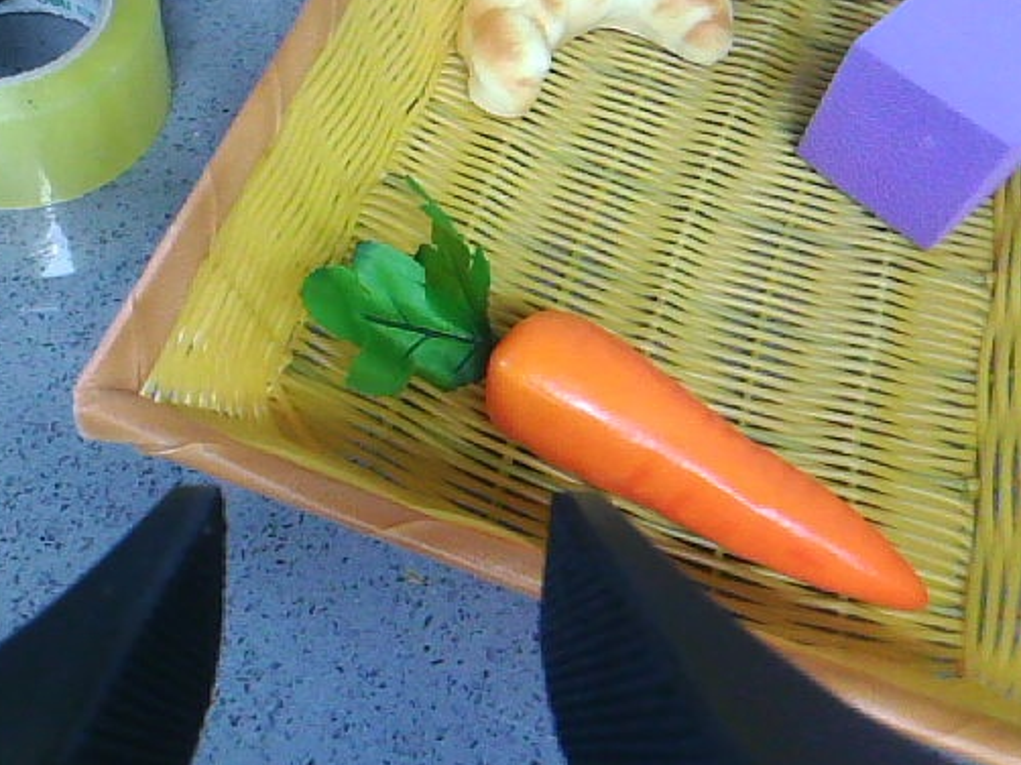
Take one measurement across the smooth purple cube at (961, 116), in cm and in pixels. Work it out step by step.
True size ≈ 6.4 cm
Opposite edges: (861, 34), (1018, 163)
Size in pixels = √((1018 − 861)² + (163 − 34)²) = 203 px
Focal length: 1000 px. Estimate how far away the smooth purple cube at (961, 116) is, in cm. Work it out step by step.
Depth = focal length × true size / size in pixels = 1000 × 6.4 / 203 = 31.5 cm
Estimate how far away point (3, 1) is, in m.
0.366
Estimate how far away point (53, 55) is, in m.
0.390
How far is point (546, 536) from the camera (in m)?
0.100
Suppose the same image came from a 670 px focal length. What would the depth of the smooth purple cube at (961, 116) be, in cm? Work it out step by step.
Depth = focal length × true size / size in pixels = 670 × 6.4 / 203 = 21.1 cm
